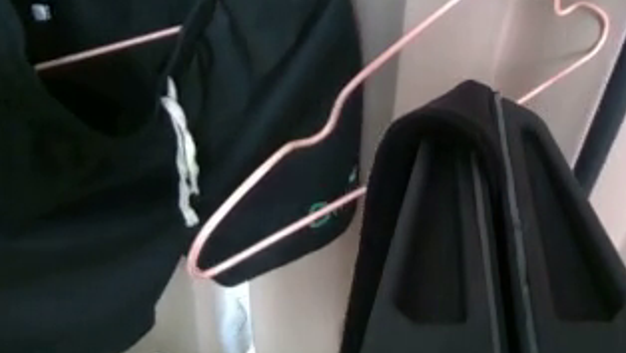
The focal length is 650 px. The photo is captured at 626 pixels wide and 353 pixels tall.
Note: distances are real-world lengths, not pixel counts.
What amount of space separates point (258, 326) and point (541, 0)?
73.8 centimetres

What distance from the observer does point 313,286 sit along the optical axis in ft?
3.50

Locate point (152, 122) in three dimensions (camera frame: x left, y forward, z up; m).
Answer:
(0.129, 0.568, 0.046)

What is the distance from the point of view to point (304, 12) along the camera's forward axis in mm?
609

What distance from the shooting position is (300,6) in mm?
604

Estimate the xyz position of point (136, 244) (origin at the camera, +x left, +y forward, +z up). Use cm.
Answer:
(16.9, 68.7, -6.6)

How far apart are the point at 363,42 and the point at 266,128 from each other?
13.9 centimetres

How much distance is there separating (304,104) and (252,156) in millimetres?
75

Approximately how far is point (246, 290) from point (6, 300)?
43.7cm

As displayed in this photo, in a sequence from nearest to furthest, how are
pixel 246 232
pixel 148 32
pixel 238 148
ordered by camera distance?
1. pixel 148 32
2. pixel 238 148
3. pixel 246 232

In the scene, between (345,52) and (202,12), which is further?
(345,52)

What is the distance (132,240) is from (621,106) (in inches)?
18.87

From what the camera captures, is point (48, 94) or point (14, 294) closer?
point (48, 94)

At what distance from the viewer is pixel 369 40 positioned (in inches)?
26.95

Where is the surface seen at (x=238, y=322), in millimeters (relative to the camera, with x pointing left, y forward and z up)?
(128, 1240, -264)

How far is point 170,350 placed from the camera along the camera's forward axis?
1.36 meters

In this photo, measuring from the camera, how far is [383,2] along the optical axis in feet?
2.11

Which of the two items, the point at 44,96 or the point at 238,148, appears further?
the point at 238,148

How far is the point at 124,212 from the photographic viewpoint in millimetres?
646

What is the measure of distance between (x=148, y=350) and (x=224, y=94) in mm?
913

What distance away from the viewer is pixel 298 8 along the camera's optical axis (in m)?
0.60

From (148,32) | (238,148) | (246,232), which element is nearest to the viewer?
(148,32)

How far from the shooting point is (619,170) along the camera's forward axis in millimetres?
708
